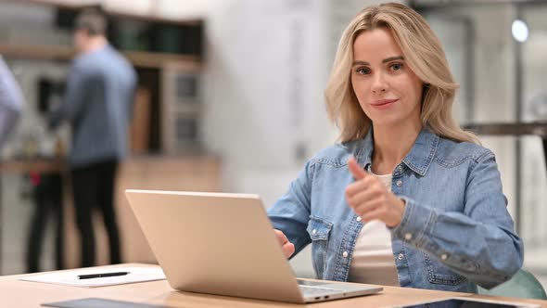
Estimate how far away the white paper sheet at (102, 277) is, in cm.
399.7
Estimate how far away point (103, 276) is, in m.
4.018
